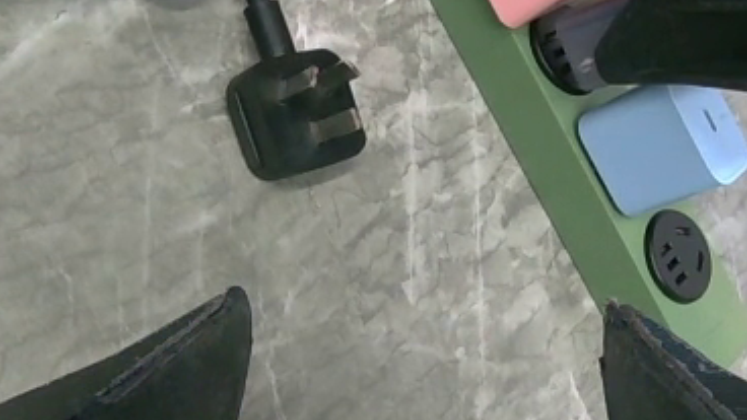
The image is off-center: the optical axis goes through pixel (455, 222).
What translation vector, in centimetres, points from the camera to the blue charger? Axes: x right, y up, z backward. [6.9, 2.6, -26.4]
